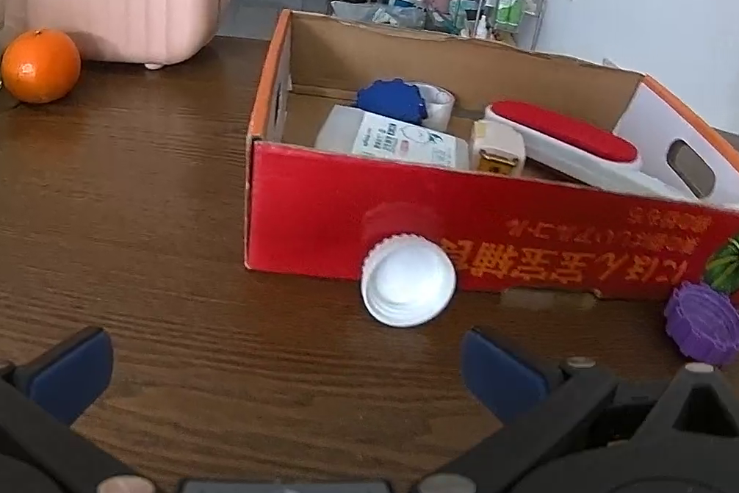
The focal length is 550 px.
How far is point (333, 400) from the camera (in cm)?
20.9
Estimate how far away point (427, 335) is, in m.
0.242
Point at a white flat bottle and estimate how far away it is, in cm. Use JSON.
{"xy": [396, 141], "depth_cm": 29.9}
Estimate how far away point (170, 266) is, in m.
0.266
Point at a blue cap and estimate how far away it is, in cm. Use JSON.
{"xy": [392, 101], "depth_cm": 38.1}
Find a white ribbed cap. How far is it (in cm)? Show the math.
Position in the image: (408, 278)
Endpoints: (360, 281), (456, 281)
Span in the image = 456 − 360 = 96 px
Real span ≈ 4.4 cm
Distance from the camera = focal length × real span / span in the image = 550 × 4.4 / 96 = 25.2 cm
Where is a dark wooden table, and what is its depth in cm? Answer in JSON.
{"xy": [117, 236], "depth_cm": 28.0}
